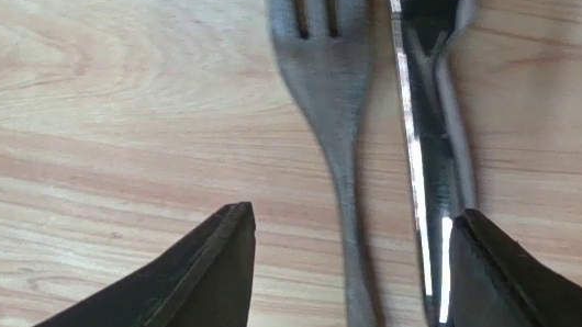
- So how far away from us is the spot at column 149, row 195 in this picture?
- 8.5 in
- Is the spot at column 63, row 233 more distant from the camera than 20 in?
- No
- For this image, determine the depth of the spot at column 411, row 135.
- 6.9 in
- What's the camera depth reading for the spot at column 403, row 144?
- 7.2 in
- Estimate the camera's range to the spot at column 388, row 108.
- 7.0 in
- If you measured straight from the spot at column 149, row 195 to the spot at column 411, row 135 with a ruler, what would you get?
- 3.3 in
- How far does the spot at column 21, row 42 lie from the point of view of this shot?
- 7.6 in
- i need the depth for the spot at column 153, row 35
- 7.1 in
